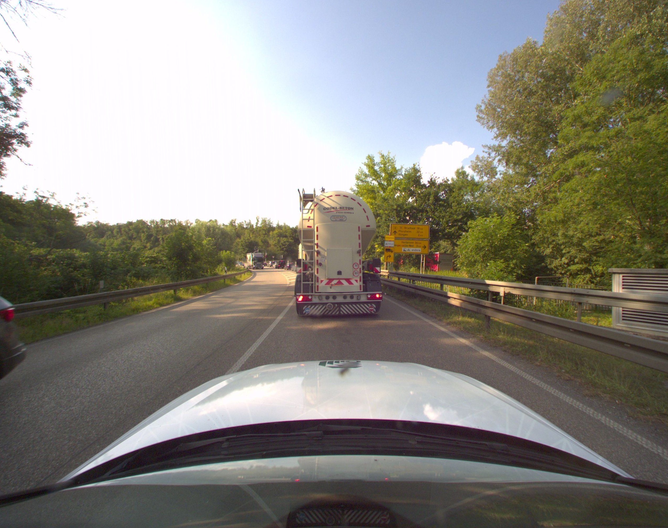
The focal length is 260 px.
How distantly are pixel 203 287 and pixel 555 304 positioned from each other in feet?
55.8

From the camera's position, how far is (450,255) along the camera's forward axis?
4066 centimetres

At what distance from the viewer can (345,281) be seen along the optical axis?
283 inches

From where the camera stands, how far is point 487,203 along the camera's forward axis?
31551 mm

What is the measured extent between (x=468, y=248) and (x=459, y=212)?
8930mm

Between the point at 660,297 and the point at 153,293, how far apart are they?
50.4ft

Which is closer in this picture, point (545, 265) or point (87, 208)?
point (87, 208)

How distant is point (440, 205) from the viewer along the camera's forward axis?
88.6ft

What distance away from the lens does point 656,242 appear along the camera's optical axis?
779cm

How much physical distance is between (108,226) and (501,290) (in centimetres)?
2467

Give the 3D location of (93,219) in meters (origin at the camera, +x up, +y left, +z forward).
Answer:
(3.21, 17.51, 18.80)

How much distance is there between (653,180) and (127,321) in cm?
1566

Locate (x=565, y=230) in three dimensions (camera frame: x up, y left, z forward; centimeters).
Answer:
(315, -2181, 2383)

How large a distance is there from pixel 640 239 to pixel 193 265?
22.3 metres

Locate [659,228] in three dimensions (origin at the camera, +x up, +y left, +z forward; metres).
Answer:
(1.10, -10.13, 7.85)

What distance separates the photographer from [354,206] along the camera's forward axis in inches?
303

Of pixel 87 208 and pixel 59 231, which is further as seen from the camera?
pixel 59 231

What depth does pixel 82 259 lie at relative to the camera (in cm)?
2003

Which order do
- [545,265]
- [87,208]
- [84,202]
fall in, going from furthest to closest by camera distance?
[545,265] > [84,202] > [87,208]

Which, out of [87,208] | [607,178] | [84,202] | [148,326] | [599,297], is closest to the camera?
[599,297]

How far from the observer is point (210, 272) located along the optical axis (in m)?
23.7

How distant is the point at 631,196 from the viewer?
7.57 meters

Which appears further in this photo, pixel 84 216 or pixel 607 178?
pixel 84 216
